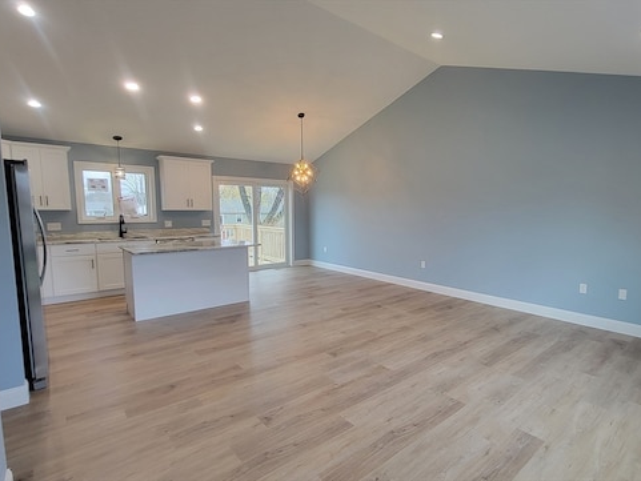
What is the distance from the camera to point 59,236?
5.71m

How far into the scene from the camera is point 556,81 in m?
4.06

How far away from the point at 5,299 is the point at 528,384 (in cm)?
393

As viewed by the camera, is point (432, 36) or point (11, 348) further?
point (432, 36)

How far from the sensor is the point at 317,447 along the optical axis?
7.01 ft

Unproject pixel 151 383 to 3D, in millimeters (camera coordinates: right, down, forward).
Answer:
(-1330, 1133, 2980)

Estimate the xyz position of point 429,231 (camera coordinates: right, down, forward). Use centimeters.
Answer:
(180, -15, 572)

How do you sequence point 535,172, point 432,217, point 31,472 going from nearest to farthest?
point 31,472
point 535,172
point 432,217

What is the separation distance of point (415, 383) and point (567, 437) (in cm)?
106

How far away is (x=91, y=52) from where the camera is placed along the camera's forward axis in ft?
13.1

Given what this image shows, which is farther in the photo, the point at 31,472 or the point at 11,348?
the point at 11,348

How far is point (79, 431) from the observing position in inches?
94.8

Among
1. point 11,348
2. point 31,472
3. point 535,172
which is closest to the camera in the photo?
point 31,472

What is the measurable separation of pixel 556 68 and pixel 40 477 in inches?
217

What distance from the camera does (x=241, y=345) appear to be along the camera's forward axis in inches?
145

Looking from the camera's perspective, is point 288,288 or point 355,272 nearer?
point 288,288

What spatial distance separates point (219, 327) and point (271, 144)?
4.01 meters

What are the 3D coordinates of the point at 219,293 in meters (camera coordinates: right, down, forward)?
(-1.38, 0.74, 5.12)

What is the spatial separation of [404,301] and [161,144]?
16.0 feet

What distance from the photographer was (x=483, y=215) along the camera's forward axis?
498 cm

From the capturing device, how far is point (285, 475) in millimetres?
1929

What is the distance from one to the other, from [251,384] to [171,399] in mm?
568

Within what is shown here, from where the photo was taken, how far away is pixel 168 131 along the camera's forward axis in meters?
5.98
